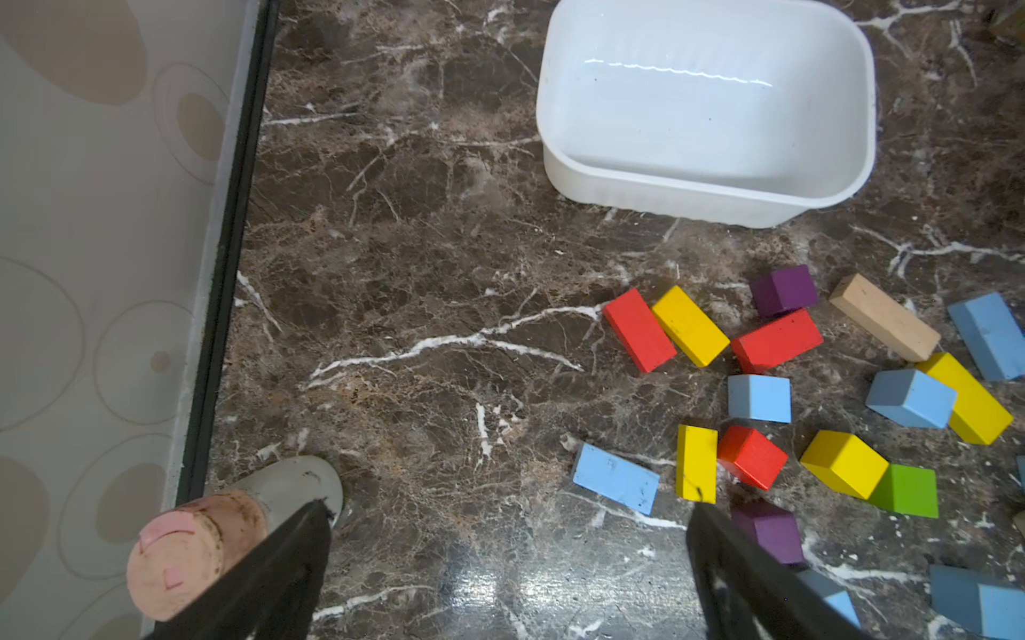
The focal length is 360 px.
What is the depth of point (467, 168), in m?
0.332
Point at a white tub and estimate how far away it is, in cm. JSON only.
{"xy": [706, 105], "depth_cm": 33.3}
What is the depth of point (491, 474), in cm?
28.5
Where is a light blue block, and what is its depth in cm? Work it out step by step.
Pixel: (621, 481)
Edges: (576, 461), (655, 495)
Apparent size = √((655 − 576)² + (495 − 461)²) = 86 px
Physical size ≈ 6.2 cm
Depth = focal length × physical size / apparent size = 360 × 6.2 / 86 = 26.0 cm
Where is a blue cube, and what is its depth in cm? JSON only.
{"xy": [759, 394], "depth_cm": 26.0}
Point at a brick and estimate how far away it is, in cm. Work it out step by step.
Pixel: (692, 329)
Edges: (673, 342), (704, 312)
Apparent size = √((704 − 673)² + (342 − 312)²) = 43 px
Physical size ≈ 3.3 cm
Depth = focal length × physical size / apparent size = 360 × 3.3 / 43 = 27.6 cm
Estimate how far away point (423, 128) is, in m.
0.341
